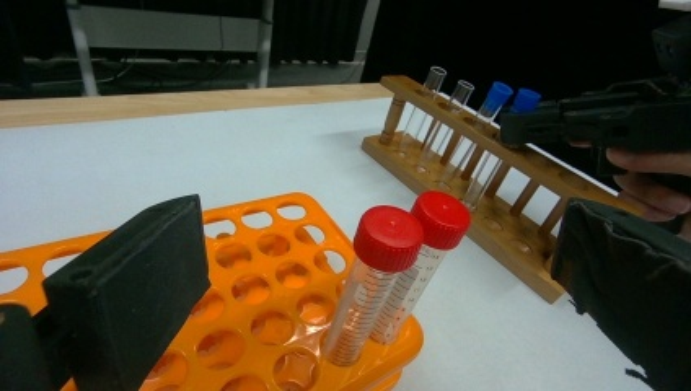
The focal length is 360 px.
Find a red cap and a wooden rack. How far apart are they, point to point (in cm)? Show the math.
Red cap: at (387, 241), depth ≈ 10.6 cm
Wooden rack: at (517, 240), depth ≈ 30.8 cm
Difference in the image plane ≈ 14.0 cm
Depth difference = 30.8 − 10.6 = 20.2 cm
Distance = √(difference in the image plane² + depth difference²) = √(14.0² + 20.2²) = 24.6 cm
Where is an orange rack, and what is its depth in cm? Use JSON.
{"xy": [243, 347], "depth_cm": 14.5}
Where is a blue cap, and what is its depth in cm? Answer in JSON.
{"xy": [527, 100], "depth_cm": 26.3}
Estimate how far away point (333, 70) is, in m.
2.536
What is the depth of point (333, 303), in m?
0.172
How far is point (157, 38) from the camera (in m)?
1.478
